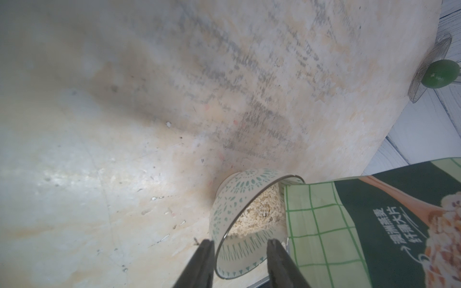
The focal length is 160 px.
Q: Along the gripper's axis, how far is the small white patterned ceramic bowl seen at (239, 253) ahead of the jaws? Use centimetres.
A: 5.4 centimetres in the pointing direction.
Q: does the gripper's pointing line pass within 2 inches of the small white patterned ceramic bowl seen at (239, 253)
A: no
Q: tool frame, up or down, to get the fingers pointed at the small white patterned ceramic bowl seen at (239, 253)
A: It's down in the gripper's frame.
